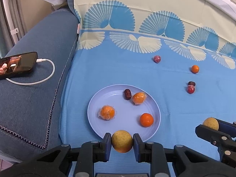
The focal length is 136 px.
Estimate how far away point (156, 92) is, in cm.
44.5
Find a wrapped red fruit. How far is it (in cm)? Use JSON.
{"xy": [157, 59], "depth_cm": 53.1}
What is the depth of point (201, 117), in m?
0.397
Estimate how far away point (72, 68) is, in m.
0.448
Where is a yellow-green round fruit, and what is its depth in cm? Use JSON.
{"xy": [122, 141], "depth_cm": 13.3}
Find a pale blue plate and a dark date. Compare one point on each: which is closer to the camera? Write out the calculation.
Pale blue plate: pixel (97, 127), depth ≈ 33.3 cm
Dark date: pixel (127, 94), depth ≈ 39.9 cm
Depths: 33.3 < 39.9
Answer: pale blue plate
